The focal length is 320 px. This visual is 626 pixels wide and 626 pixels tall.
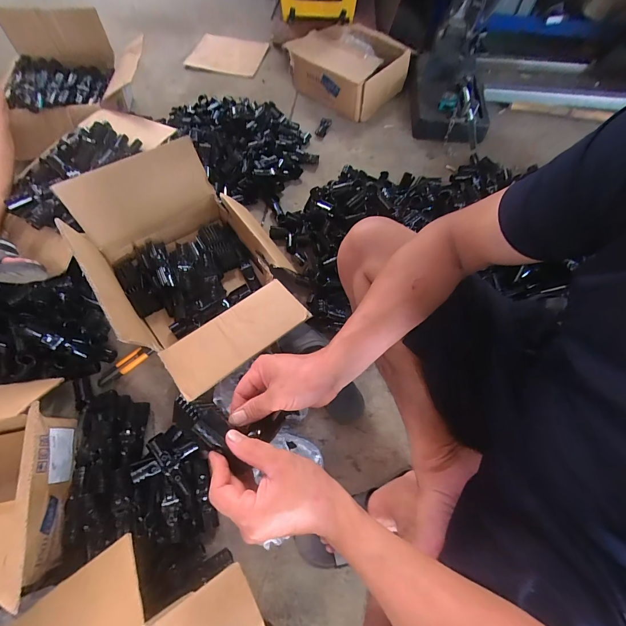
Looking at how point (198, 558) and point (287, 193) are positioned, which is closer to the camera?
point (198, 558)

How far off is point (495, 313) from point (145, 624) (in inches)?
28.26

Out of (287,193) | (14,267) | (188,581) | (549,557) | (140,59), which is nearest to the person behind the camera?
(549,557)

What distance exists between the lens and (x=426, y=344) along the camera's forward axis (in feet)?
1.950

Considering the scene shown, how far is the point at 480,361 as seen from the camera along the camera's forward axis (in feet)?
1.885

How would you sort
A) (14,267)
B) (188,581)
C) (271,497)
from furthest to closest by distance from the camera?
(14,267) > (188,581) > (271,497)

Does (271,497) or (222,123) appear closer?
(271,497)

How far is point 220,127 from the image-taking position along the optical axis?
109.8cm

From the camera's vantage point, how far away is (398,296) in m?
0.396

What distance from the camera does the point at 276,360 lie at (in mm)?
379

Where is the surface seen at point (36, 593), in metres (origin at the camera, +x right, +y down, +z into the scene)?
(-0.479, 0.486, 0.553)

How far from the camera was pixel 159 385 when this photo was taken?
76.1 cm

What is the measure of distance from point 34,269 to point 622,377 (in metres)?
0.977

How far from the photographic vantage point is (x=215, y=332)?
68.2cm

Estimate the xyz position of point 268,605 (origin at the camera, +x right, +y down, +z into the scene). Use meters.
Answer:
(-0.083, 0.541, 0.589)

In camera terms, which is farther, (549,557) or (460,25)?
(460,25)

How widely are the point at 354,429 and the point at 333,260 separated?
1.335 feet

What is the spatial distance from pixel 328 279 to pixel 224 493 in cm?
56.6

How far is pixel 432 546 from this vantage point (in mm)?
404

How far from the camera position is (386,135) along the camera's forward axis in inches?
49.19

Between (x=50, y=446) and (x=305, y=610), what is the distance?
0.576m

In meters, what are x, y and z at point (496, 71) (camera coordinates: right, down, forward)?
(0.872, -1.152, 1.518)

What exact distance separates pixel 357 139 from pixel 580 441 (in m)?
1.186
